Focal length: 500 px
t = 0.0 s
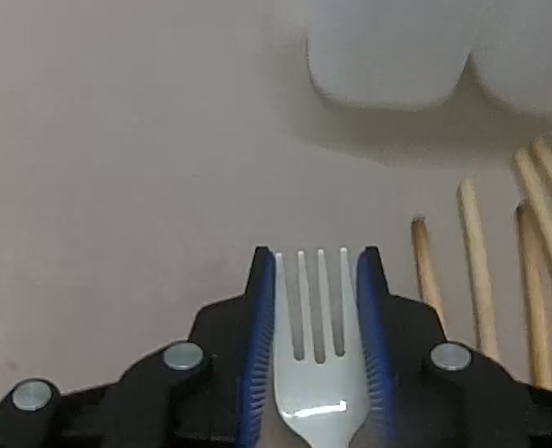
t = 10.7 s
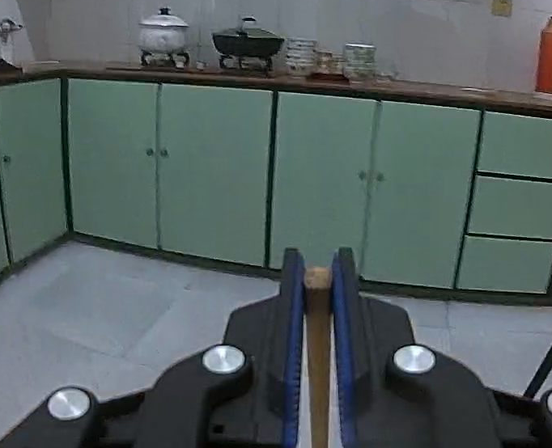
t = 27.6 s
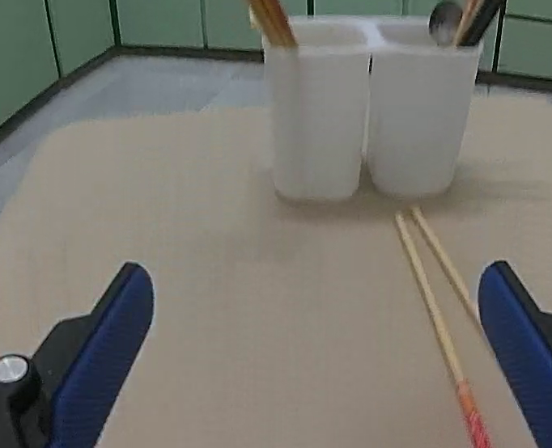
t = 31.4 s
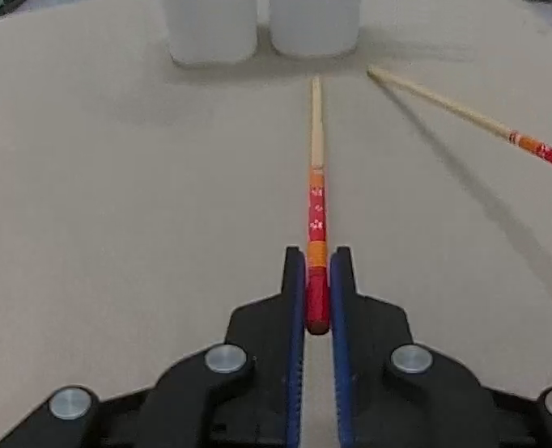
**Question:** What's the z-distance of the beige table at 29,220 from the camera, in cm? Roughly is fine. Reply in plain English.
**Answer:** 25cm.

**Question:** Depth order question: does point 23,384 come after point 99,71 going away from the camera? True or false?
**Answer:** False.

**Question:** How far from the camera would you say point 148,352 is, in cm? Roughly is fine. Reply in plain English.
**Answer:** It's 19cm away.

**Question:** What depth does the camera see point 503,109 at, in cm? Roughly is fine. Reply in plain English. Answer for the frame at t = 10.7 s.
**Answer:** The depth is 154cm.

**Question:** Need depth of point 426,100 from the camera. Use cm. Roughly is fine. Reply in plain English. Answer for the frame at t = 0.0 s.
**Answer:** Point 426,100 sits about 20cm away.

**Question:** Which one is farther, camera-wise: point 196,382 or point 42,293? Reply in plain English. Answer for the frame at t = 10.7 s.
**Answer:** Point 42,293 is further away.

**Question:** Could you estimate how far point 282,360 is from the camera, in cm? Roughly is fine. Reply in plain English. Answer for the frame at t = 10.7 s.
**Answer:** The camera is 9cm from point 282,360.

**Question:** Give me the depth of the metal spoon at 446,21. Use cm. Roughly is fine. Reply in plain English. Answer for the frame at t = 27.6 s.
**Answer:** It's 33cm away.

